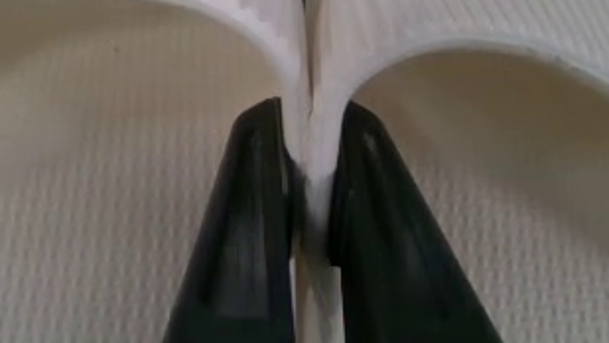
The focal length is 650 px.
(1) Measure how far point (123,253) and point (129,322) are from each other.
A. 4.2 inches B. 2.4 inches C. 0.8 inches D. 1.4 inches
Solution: C.
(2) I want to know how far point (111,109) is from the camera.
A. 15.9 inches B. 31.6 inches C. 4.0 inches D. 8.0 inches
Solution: D.
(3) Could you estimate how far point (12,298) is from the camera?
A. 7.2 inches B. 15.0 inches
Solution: A.
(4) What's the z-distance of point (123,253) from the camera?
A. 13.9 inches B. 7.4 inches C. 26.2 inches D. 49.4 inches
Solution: B.
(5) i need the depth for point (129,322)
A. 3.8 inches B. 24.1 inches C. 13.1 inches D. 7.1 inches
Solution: D.
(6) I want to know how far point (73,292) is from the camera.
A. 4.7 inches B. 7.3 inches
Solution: B.
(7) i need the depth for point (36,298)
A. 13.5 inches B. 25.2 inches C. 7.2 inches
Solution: C.
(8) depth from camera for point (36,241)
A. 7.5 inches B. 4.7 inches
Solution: A.
